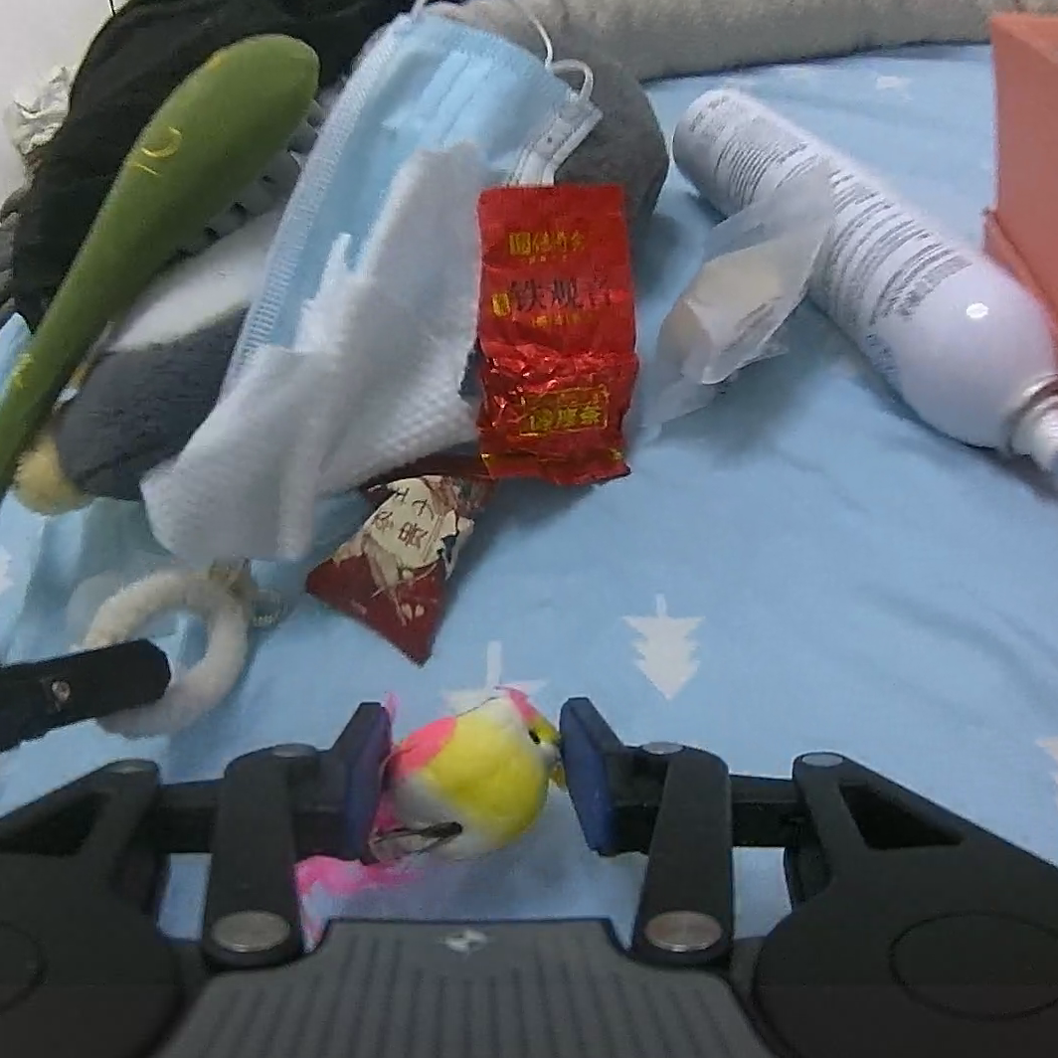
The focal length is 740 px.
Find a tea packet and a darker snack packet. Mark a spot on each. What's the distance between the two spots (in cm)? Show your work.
Tea packet: pixel (553, 323), depth ≈ 23.9 cm
Darker snack packet: pixel (408, 566), depth ≈ 23.3 cm
Gap across the image ≈ 9.4 cm
Depth gap = 23.9 - 23.3 = 0.6 cm
Total distance = sqrt(gap across the image^2 + depth gap^2) = sqrt(9.4^2 + 0.6^2) = 9.4 cm
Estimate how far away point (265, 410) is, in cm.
22.3
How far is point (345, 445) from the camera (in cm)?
24.4
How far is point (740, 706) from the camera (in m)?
0.190
